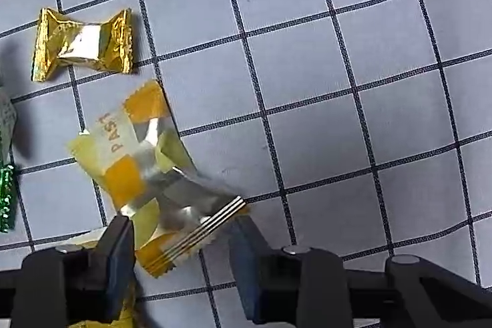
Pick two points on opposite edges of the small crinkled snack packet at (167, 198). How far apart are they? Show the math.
Actual span ≈ 7.5 cm
Endpoints: (105, 114), (202, 246)
Span in the image = sqrt((202 - 105)^2 + (246 - 114)^2) = 164 px
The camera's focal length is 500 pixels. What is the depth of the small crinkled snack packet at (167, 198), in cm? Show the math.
Depth = focal length * actual span / span in the image = 500 * 7.5 / 164 = 22.9 cm
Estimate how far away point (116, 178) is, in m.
0.211
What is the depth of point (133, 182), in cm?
20.9
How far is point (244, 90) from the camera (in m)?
0.220
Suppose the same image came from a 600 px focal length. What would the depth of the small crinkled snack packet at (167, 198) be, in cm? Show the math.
Depth = focal length * actual span / span in the image = 600 * 7.5 / 164 = 27.4 cm
